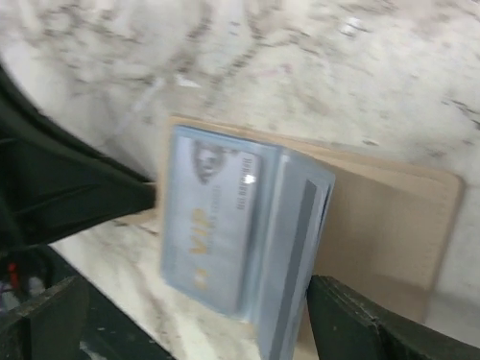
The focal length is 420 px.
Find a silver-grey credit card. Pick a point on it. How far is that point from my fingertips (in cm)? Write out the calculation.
Where the fingertips would meet: pixel (198, 284), depth ≈ 14.9 cm
Silver-grey credit card: pixel (212, 168), depth ≈ 21.1 cm
Ahead = object depth - fingertip depth = 21.1 - 14.9 = 6.2 cm
Right of the fingertips ≈ 0.5 cm
Down from the fingertips ≈ -5.1 cm
Straight-line distance = sqrt(ahead^2 + right^2 + down^2) = sqrt(6.2^2 + 0.5^2 + (-5.1)^2) = 8.0 cm
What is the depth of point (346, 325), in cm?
10.9
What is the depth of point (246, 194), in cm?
19.9
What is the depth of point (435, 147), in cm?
15.0
